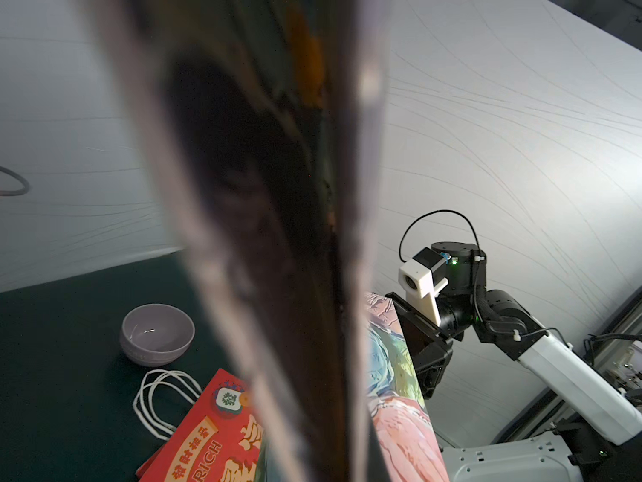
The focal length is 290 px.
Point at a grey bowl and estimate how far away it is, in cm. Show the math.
Position in the image: (158, 329)
Edges: (151, 367), (162, 304)
Span in pixels = √((162 - 151)² + (367 - 304)²) = 64 px
Actual span ≈ 11.4 cm
Depth = focal length · actual span / span in pixels = 290 · 11.4 / 64 = 51.7 cm
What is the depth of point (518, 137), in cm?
64.9
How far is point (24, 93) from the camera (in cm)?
38.3
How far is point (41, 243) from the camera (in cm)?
50.5
